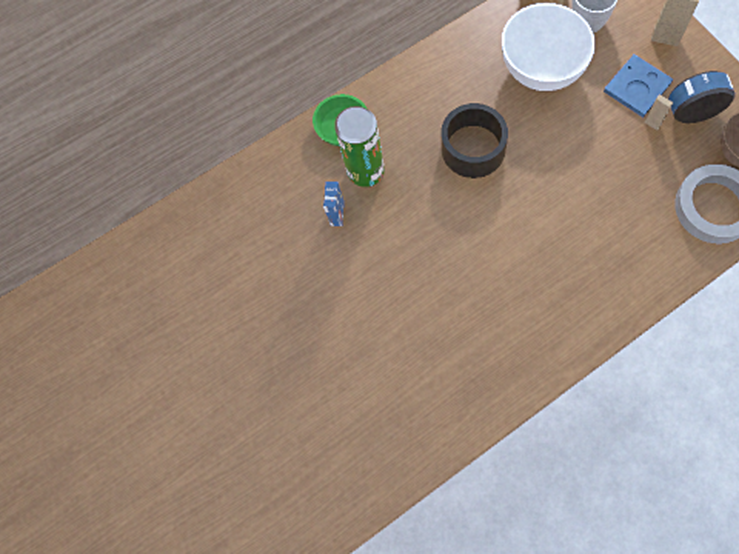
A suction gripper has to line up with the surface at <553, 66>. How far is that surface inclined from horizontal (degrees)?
0
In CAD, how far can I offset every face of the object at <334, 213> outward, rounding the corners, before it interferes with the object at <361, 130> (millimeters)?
29
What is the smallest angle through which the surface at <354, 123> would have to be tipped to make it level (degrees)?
0
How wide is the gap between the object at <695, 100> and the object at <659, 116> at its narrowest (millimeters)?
8
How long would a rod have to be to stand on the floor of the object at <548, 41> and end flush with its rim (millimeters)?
59
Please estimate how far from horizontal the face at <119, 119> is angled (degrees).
90
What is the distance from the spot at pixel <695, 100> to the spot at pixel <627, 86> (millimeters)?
116
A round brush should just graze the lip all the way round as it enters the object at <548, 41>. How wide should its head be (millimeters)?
125
